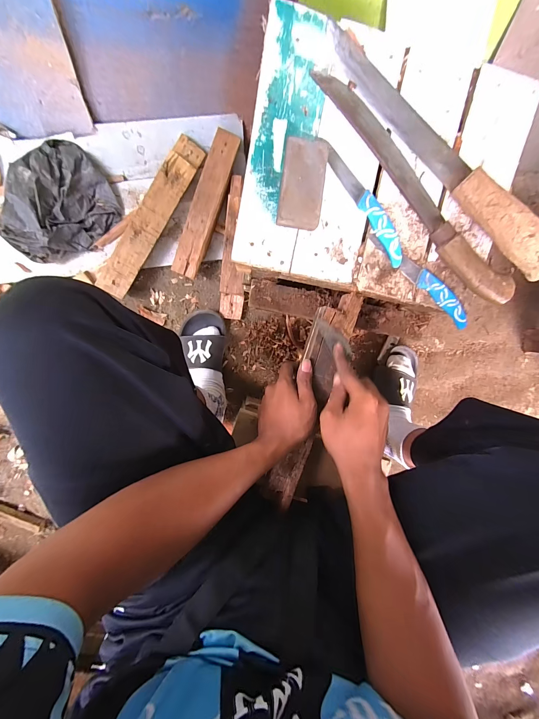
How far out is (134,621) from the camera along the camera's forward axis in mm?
324

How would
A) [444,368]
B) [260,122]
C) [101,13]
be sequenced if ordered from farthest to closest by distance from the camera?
[444,368] > [101,13] > [260,122]

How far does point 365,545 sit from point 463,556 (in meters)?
0.118

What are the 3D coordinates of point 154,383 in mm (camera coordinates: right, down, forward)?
(-114, 24, 280)

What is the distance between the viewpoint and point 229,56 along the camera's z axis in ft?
1.699

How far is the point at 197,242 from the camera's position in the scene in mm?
618

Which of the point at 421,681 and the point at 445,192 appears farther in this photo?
the point at 445,192

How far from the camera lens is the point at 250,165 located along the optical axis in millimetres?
335

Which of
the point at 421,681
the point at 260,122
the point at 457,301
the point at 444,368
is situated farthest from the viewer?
the point at 444,368

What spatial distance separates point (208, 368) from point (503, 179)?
1.904ft

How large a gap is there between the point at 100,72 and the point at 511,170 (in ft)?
2.299

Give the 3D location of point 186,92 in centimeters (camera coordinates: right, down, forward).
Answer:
(-16.3, -52.3, 55.3)

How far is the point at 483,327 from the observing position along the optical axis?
76.6 centimetres

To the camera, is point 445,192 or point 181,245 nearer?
point 445,192

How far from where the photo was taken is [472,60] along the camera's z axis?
1.121ft

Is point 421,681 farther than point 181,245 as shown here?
No

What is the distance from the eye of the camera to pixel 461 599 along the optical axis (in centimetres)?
30.9

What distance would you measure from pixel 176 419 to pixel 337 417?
187 millimetres

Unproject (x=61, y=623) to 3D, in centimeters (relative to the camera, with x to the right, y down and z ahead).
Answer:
(-12.7, 16.1, 17.3)

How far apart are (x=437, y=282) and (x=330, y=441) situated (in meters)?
0.250

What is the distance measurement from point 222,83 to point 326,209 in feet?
1.410

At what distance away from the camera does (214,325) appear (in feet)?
2.247

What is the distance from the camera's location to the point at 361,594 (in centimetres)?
30.3
